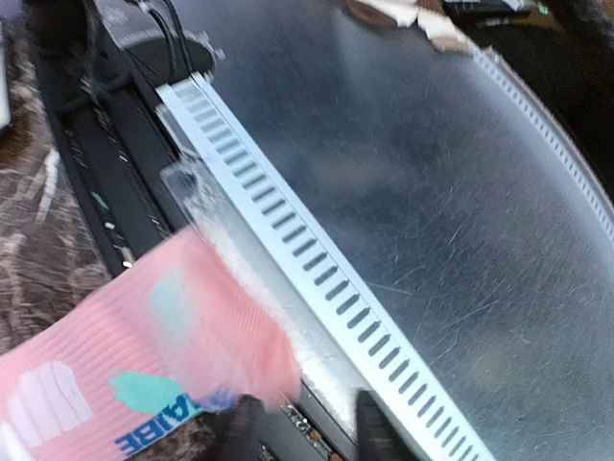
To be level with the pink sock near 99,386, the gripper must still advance 3.5 cm.
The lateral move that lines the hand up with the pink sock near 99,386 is 11.3 cm to the left.
